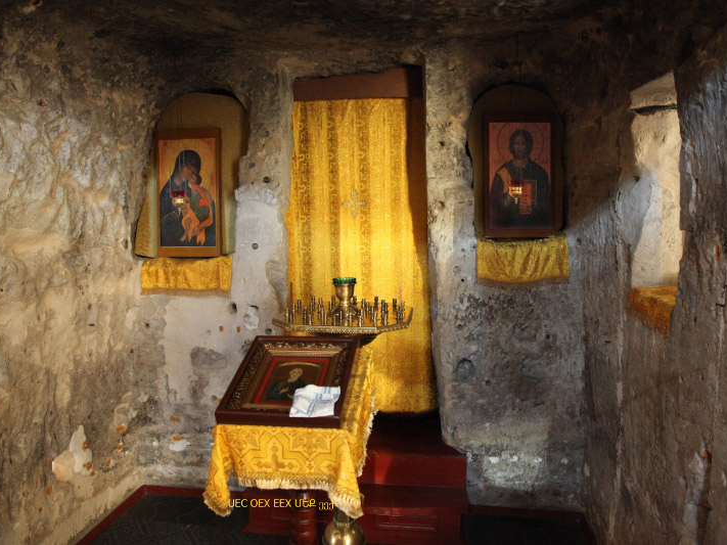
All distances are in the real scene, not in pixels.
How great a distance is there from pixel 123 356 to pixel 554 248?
343 centimetres

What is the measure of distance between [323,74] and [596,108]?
2.12 meters

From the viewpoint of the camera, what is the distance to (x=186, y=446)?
14.5 ft

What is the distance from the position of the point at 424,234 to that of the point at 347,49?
5.44 feet

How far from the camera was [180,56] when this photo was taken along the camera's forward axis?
169 inches

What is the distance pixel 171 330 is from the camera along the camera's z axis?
174 inches

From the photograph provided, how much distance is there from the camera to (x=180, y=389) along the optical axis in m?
4.44

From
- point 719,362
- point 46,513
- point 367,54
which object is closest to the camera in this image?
point 719,362

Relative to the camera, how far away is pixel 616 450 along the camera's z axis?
3.45 meters

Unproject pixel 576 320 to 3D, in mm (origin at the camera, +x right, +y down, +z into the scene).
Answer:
(1584, 359, 4107)

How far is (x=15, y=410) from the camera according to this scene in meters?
3.19

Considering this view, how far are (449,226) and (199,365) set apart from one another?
229 cm

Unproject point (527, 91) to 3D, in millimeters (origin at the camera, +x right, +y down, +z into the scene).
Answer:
(1252, -1388, 4209)

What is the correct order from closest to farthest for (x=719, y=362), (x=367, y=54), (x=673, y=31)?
(x=719, y=362), (x=673, y=31), (x=367, y=54)

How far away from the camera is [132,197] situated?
14.2ft

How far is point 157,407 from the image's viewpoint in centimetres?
445

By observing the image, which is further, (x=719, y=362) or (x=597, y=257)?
(x=597, y=257)

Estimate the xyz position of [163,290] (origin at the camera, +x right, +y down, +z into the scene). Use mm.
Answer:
(-1639, 150, 4392)

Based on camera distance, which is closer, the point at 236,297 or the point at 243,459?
the point at 243,459

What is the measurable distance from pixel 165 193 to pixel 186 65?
104 centimetres

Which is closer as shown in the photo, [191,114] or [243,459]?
[243,459]

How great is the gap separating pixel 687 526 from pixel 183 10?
156 inches

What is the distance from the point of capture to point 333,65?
4405mm
